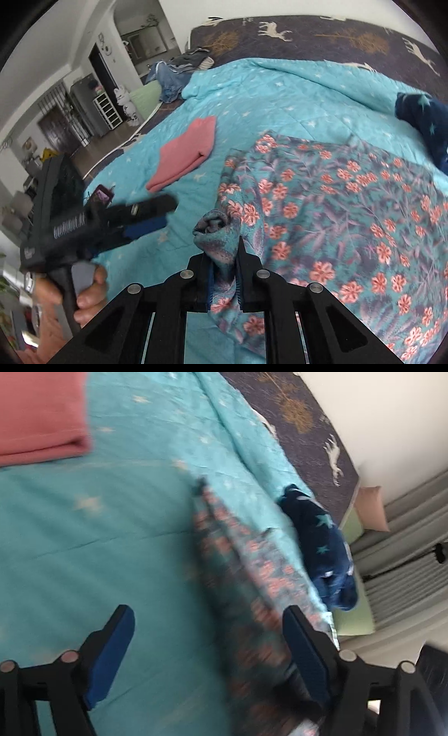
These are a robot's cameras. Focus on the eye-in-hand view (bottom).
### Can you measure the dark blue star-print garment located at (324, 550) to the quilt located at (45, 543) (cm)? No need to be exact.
51 cm

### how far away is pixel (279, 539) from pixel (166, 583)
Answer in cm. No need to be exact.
31 cm

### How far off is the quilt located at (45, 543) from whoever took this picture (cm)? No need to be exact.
12 cm

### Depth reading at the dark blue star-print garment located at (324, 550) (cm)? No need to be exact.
50 cm

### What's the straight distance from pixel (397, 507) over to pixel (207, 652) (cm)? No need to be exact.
196 cm

